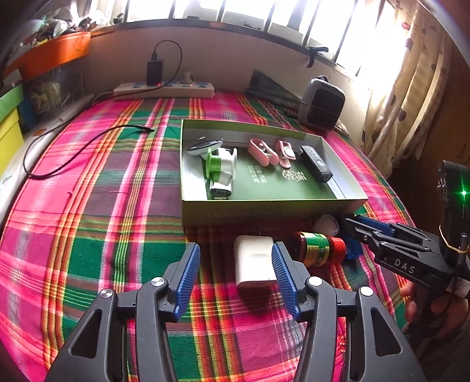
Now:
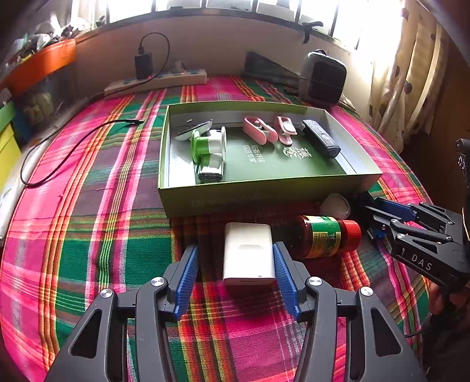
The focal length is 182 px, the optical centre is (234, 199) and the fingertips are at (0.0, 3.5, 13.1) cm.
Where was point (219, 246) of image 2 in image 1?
[228, 253]
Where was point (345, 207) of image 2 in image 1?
[335, 226]
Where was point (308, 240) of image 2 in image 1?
[303, 251]
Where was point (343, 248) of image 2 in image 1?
[330, 261]
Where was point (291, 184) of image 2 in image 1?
[289, 205]
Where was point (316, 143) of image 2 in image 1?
[311, 168]
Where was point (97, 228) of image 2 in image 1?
[111, 229]
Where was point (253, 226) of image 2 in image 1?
[259, 238]
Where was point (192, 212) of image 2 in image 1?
[205, 222]
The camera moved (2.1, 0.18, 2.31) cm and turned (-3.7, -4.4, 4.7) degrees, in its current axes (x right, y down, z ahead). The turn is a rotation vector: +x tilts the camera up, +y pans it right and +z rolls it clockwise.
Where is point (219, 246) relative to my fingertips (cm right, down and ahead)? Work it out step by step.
Match in image 1: (228, 253)
Lens distortion: small
Without the rotation = (228, 253) rotated by (3.7, 4.4, -4.7) degrees = (246, 240)
Shift in x = 246 - 219 = 27 px
Pixels from centre = 246 - 234 = 12 px
Depth = (focal length · move right - pixels from centre · move ahead) / shift = (182 · 2.1 - 12 · 2.31) / 27 = (382.2 - 27.72) / 27 = 354.48 / 27 = 13.1 cm
Right of the camera = (x - centre x) · depth / focal length = (219 - 234) · 13.1 / 182 = -1.1 cm
Down from the camera = (y - centre y) · depth / focal length = (246 - 199) · 13.1 / 182 = 3.4 cm
Offset = (right, down, depth) - fingertips = (-1.1, 3.4, 13.1) - (0.0, 3.5, 13.1) = (-1.1, -0.1, 0.0) cm
Would the fingertips close on that exact spot? yes
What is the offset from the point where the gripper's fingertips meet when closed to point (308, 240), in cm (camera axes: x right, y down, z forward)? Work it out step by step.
Match in image 1: (303, 251)
Lens distortion: too large to triangulate
Estimated depth ≈ 11.1 cm
Right of the camera ≈ 4.9 cm
Down from the camera ≈ 2.7 cm
Offset = (right, down, depth) - fingertips = (4.9, 2.7, 11.1) - (0.0, 3.5, 13.1) = (4.9, -0.8, -2.0) cm
Would the fingertips close on that exact spot? maybe
